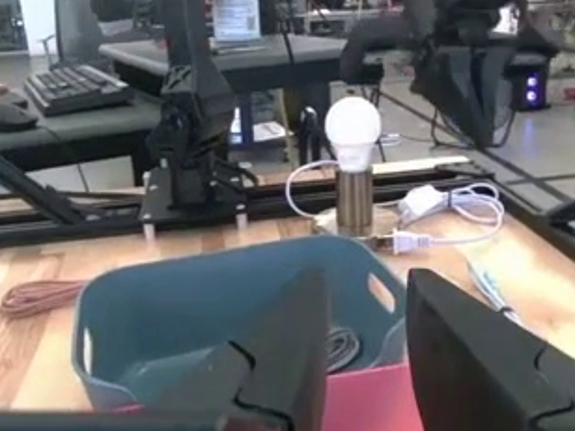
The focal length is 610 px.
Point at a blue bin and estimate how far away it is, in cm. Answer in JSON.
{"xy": [163, 308], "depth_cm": 45.2}
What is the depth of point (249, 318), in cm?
47.1
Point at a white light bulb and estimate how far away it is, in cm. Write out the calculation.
Pixel: (353, 116)
Edges: (327, 134), (379, 134)
Span in the image = 379 - 327 = 52 px
Real span ≈ 5.3 cm
Distance = focal length × real span / span in the image = 610 × 5.3 / 52 = 62.2 cm
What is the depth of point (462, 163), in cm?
82.1
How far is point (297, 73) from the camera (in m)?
1.13
